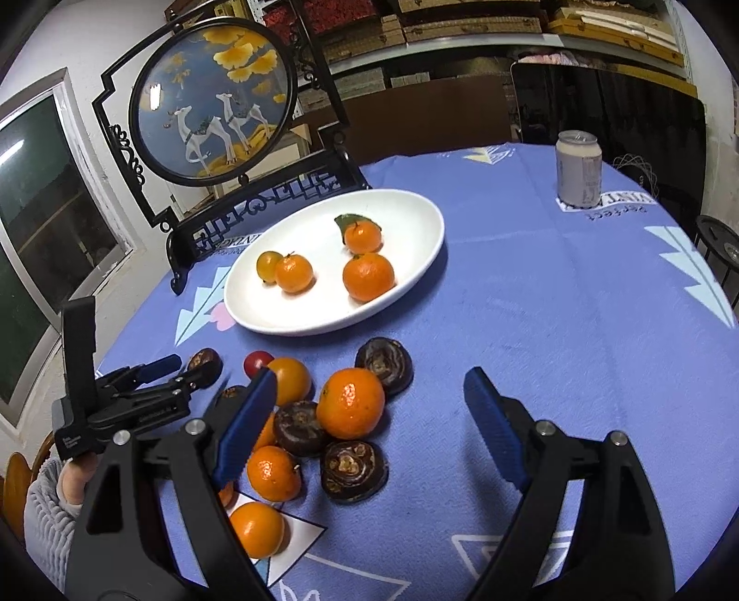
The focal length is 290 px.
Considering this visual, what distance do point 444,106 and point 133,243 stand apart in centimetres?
151.9

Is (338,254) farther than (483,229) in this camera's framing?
Yes

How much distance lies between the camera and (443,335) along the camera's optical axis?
213 mm

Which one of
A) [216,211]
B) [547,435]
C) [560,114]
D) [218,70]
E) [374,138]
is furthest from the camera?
[374,138]

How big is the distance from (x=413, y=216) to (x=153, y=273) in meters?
1.353

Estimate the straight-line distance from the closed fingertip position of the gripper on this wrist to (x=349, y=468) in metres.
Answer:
0.064

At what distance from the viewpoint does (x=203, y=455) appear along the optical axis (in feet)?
0.204

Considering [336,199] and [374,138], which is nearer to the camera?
[336,199]

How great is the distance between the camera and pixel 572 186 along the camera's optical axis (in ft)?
0.876

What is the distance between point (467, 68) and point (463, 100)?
167 mm

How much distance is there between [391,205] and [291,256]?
153mm

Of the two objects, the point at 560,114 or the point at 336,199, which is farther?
the point at 560,114

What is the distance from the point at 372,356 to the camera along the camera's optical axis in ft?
0.633

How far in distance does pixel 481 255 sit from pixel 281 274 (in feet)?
0.672

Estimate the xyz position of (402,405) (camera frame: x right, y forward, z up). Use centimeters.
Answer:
(2.2, 18.1, -7.6)

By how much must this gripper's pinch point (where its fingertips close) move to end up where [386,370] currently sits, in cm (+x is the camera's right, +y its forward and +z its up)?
(1.0, 5.5, -1.5)

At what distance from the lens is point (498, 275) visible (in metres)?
0.242

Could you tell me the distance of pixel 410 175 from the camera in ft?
1.565

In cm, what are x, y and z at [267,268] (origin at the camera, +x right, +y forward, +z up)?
(-11.6, 30.8, 2.8)

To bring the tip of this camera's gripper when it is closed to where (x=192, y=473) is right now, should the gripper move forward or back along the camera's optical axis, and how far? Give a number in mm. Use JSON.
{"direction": "back", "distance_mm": 78}

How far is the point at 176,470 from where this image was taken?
0.050m

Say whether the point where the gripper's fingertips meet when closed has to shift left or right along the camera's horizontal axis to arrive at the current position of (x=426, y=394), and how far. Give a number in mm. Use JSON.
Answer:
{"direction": "right", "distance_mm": 38}

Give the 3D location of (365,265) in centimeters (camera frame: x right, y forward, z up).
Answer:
(-0.3, 23.5, 2.3)

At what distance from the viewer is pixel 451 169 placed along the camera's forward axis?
45.2cm

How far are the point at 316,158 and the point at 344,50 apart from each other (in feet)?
2.632

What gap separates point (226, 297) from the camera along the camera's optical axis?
278 millimetres

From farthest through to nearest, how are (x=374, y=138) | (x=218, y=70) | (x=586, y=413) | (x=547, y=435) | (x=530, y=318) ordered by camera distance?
(x=374, y=138) → (x=218, y=70) → (x=530, y=318) → (x=586, y=413) → (x=547, y=435)
